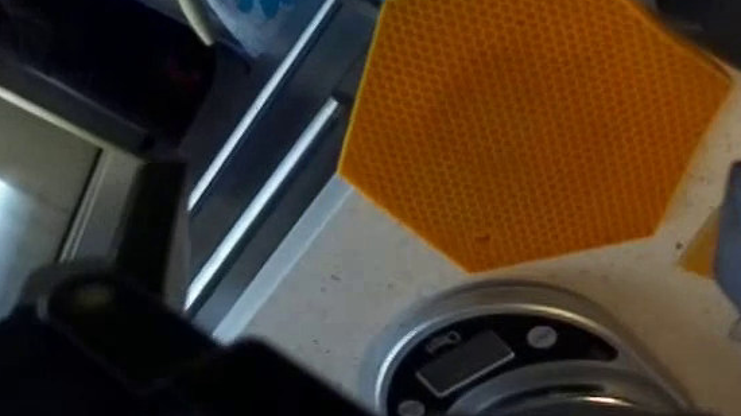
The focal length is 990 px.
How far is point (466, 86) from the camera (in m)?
0.468
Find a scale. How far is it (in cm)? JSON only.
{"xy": [472, 361], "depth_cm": 54.4}
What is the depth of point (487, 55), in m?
0.458
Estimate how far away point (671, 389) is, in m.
0.539
